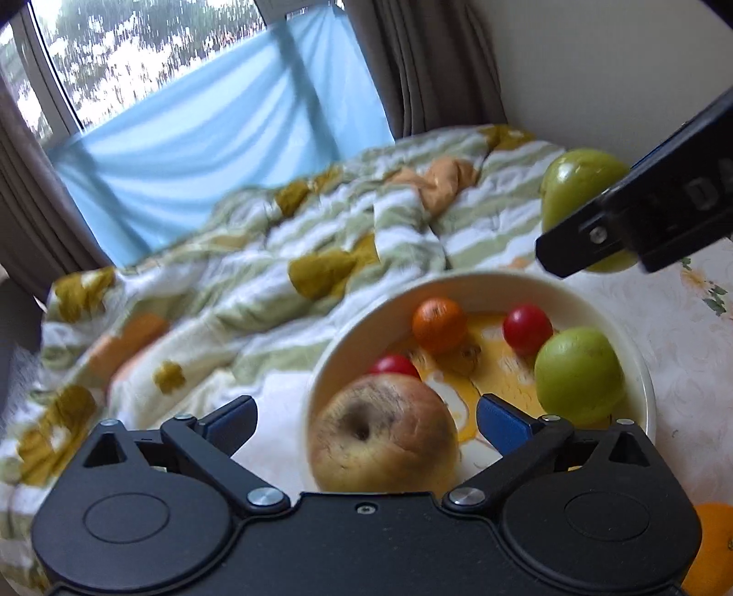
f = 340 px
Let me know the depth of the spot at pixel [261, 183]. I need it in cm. I'd say 122.6 cm.
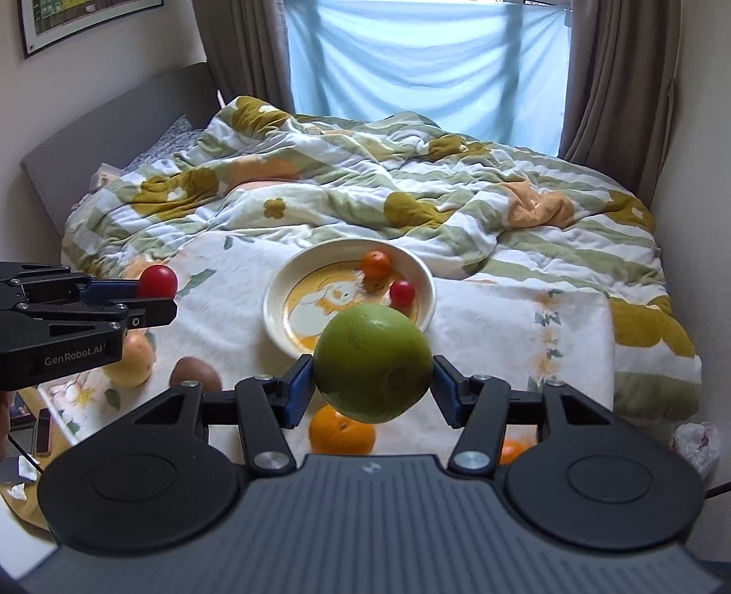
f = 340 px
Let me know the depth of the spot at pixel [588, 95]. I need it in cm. I'd say 94.3 cm.
